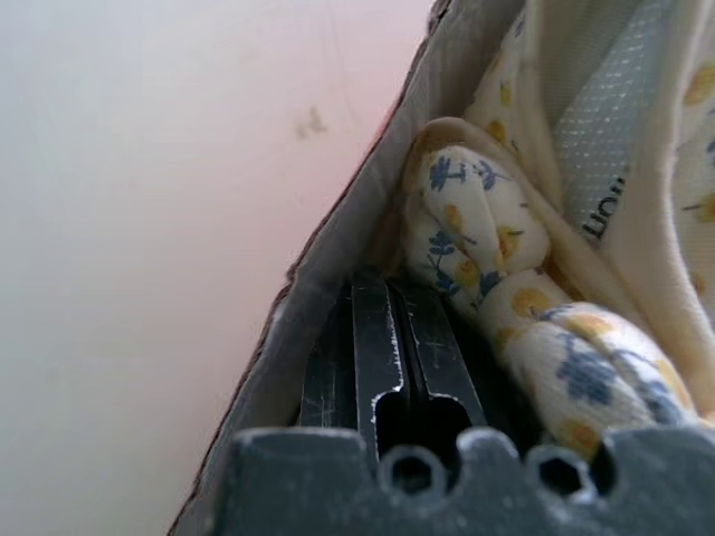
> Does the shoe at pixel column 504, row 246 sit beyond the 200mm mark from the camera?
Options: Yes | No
No
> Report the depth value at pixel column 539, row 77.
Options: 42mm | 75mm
75mm
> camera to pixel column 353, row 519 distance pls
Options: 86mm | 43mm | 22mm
43mm
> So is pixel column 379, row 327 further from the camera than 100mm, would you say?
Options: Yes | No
No
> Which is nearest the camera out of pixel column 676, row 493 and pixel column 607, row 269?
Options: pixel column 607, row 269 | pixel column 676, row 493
pixel column 676, row 493
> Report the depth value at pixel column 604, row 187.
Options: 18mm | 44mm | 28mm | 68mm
68mm
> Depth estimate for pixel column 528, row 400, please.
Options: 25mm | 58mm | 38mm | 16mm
58mm
